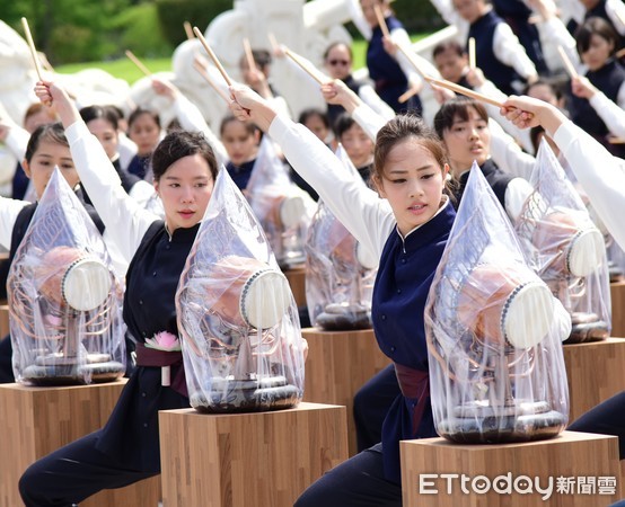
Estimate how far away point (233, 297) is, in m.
5.961
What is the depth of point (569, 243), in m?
7.768
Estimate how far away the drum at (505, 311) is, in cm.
490.6
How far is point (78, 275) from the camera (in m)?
7.379
